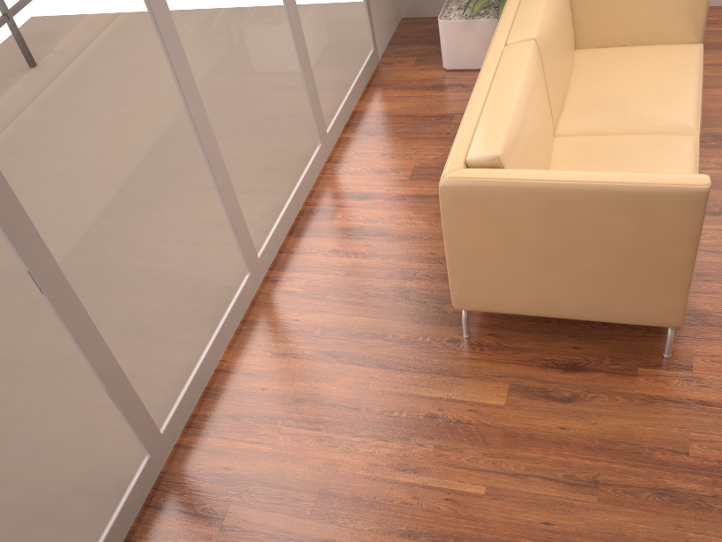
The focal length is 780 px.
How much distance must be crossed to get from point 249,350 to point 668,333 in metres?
1.72

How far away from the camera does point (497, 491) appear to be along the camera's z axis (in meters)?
2.66

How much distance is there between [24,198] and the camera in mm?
2255

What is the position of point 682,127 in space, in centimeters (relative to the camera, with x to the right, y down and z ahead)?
(134, -59, 334)

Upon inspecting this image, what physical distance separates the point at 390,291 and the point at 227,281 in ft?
2.38

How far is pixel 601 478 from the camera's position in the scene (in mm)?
2627

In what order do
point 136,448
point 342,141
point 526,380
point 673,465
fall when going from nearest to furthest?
point 673,465
point 136,448
point 526,380
point 342,141

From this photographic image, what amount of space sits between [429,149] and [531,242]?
1.62 metres

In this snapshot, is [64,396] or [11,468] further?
[64,396]

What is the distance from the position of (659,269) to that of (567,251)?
1.04ft

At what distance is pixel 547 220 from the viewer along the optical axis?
8.83 feet

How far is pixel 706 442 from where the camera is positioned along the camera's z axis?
8.73ft

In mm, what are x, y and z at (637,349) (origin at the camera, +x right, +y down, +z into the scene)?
(1079, 305, 3024)

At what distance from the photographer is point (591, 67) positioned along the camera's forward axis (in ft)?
12.5

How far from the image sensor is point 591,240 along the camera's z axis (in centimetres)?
269

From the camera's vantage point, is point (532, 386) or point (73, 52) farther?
point (532, 386)

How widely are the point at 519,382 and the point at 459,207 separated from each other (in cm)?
74

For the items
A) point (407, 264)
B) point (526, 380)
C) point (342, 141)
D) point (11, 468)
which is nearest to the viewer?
point (11, 468)

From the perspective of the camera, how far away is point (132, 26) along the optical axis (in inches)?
106

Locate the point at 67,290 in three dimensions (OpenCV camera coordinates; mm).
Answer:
(-915, 63, 2429)

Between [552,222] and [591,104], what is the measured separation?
113 centimetres

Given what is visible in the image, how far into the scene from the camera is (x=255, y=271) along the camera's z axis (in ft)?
11.9
